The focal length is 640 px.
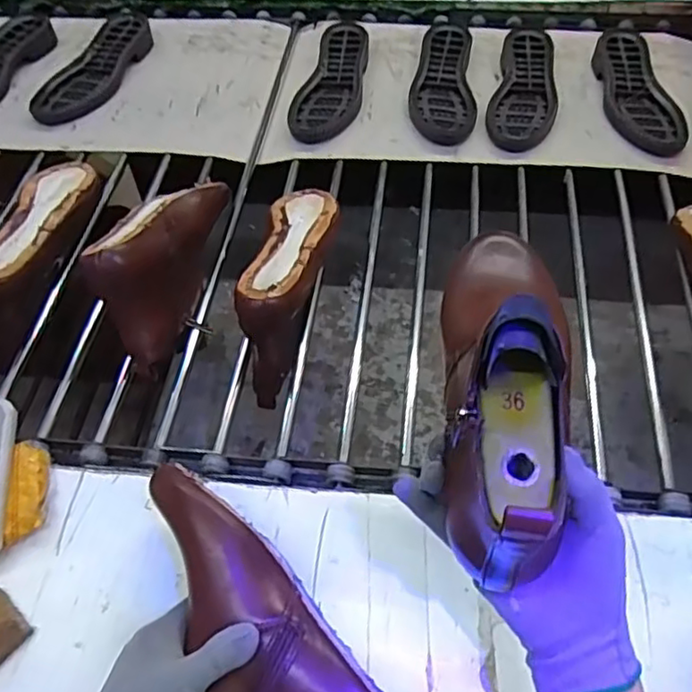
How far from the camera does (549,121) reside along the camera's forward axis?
862mm

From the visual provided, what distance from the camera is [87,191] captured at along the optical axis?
736mm

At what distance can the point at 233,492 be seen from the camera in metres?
0.534

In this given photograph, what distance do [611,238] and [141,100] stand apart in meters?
0.678

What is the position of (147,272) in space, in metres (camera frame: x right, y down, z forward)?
(-0.197, -0.073, 0.629)

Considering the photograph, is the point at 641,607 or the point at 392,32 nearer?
the point at 641,607

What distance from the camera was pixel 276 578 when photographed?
16.77 inches

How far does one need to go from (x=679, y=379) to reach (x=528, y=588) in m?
0.567

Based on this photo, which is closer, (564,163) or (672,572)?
(672,572)

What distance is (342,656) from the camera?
0.405 meters

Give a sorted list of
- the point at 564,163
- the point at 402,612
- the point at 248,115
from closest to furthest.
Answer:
1. the point at 402,612
2. the point at 564,163
3. the point at 248,115

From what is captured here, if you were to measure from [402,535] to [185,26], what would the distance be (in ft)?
2.971

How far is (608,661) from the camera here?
347mm

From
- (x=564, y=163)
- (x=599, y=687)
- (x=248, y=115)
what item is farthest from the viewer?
(x=248, y=115)

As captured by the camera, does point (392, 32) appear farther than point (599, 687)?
Yes

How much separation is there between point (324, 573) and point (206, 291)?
0.359m

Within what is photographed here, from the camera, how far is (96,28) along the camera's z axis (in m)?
1.042

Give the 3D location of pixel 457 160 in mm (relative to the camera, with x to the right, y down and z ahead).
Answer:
(147, -245, 840)

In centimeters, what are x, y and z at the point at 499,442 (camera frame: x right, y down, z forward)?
(7.2, 4.5, 29.9)

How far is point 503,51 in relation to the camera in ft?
3.100

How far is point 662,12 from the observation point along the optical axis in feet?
3.340

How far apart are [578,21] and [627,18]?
0.077m

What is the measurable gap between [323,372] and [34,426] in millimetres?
363
